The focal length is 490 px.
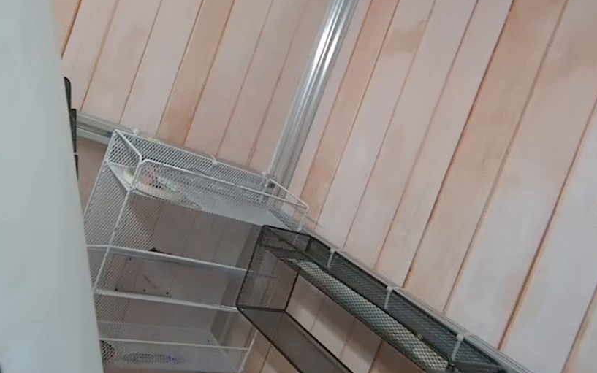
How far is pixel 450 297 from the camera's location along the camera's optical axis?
2.331 ft

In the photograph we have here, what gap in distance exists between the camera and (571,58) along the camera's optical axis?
2.150 ft

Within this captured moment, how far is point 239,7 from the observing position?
788mm

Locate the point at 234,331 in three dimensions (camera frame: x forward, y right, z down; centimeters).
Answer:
(90.1, -12.4, 23.6)

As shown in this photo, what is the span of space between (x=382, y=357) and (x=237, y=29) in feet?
1.70

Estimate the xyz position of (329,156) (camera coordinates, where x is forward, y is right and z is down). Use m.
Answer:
(0.883, 0.045, -0.054)

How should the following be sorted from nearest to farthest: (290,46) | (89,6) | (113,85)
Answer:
(89,6)
(113,85)
(290,46)

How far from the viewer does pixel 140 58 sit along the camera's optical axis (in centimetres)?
70.1

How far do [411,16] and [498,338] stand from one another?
0.45 m

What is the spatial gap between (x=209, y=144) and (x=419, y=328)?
0.41 metres

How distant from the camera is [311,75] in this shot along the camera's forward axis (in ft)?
2.97

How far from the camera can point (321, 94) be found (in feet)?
2.99

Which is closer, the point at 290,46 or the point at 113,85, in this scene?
the point at 113,85

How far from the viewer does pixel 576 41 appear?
2.141ft

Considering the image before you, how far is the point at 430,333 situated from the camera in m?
0.65

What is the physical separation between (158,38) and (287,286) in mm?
420

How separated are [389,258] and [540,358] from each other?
214 millimetres

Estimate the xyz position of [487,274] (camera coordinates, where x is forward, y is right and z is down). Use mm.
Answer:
(684, 228, 97)

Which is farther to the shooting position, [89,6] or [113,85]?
[113,85]

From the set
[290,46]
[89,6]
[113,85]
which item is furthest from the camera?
[290,46]

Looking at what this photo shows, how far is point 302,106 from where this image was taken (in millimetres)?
909

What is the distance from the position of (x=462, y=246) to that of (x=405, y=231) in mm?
85
